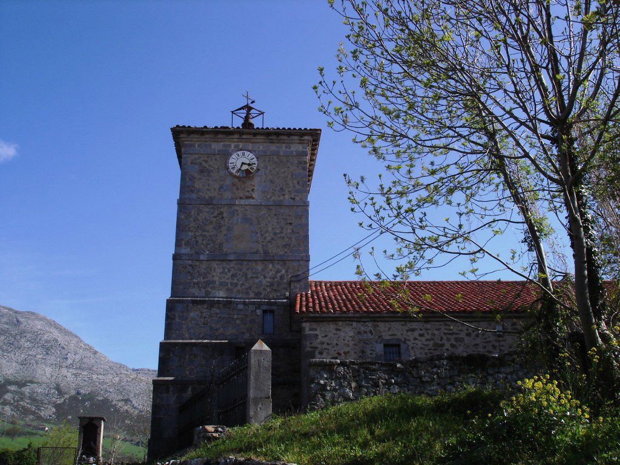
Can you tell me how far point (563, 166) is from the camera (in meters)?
9.38

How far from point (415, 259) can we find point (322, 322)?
7380mm

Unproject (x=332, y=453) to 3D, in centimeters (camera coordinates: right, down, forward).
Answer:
(29, 294, 791)

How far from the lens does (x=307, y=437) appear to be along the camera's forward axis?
29.3ft

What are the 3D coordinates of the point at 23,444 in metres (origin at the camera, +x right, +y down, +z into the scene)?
(-27.72, 20.52, 57.31)

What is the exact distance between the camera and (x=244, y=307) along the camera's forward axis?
1853cm

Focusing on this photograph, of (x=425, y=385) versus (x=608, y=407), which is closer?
(x=608, y=407)

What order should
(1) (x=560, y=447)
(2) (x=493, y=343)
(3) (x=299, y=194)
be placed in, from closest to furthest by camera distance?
(1) (x=560, y=447)
(2) (x=493, y=343)
(3) (x=299, y=194)

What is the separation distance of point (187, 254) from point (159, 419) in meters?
5.09

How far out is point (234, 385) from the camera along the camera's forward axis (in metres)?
11.8

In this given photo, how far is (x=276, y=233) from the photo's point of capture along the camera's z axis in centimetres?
1958

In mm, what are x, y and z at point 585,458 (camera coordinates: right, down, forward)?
(2965, 2430, 6387)

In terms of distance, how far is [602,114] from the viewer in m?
9.75

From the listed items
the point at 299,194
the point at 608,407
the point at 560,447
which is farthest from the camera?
the point at 299,194

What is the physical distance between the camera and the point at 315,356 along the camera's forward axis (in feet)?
53.9

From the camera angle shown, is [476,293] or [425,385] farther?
[476,293]

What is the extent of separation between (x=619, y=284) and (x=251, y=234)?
12102 mm

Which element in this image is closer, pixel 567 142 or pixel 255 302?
pixel 567 142

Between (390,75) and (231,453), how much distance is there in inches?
262

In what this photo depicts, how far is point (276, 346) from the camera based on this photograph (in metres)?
17.9

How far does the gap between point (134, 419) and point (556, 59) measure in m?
69.4

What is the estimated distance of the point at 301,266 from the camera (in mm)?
19281

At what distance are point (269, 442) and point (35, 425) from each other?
7406cm
